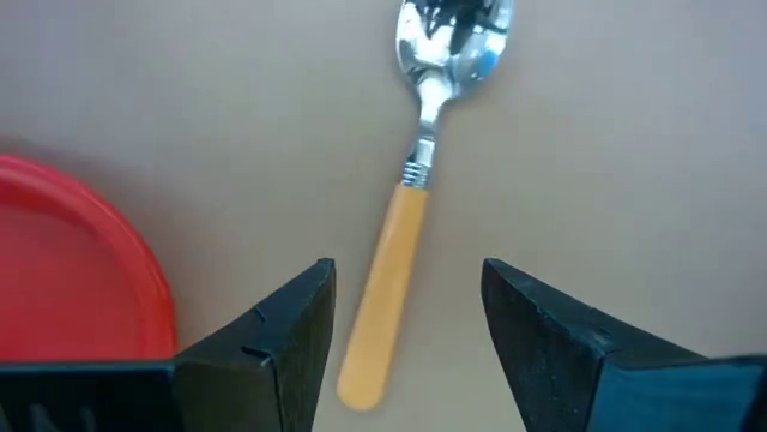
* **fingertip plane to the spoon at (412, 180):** 10.3 centimeters.
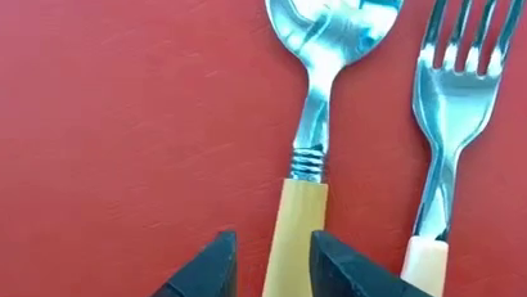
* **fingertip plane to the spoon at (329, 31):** 4.3 centimeters.
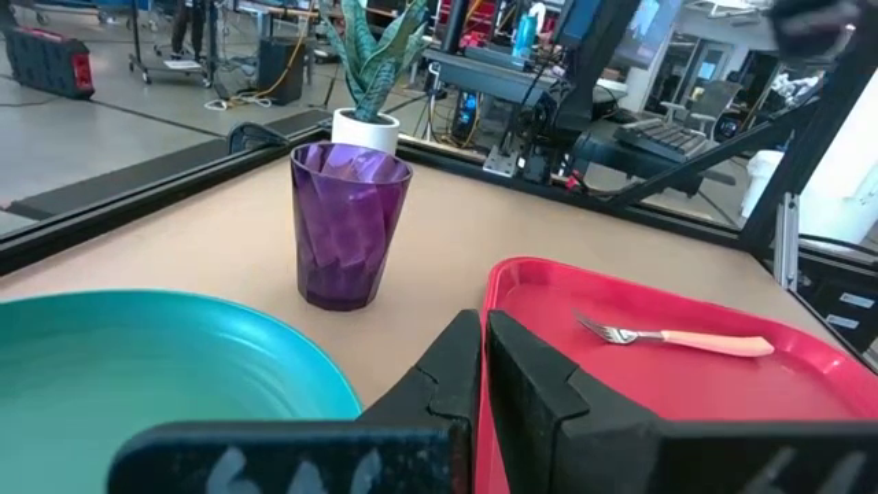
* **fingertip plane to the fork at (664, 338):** 27.2 centimeters.
